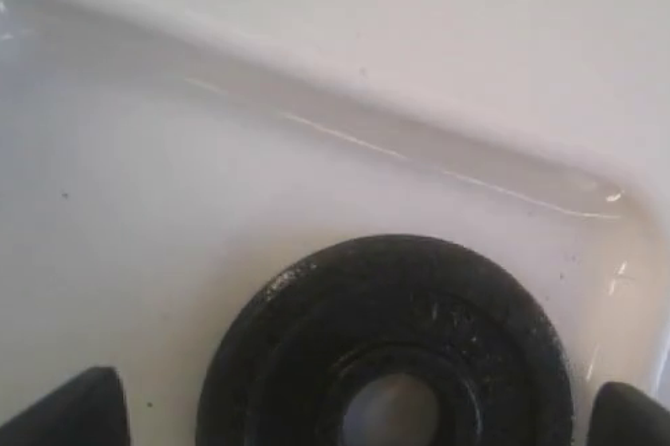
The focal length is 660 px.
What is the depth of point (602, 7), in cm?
18.1
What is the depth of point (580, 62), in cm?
18.1
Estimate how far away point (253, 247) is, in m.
0.166
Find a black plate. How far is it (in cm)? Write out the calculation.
Location: (393, 293)
Edge pixels: (196, 426), (571, 426)
Span in pixels = 571 - 196 = 375 px
Physical span: about 9.2 cm
Depth = focal length * physical span / span in pixels = 660 * 9.2 / 375 = 16.2 cm
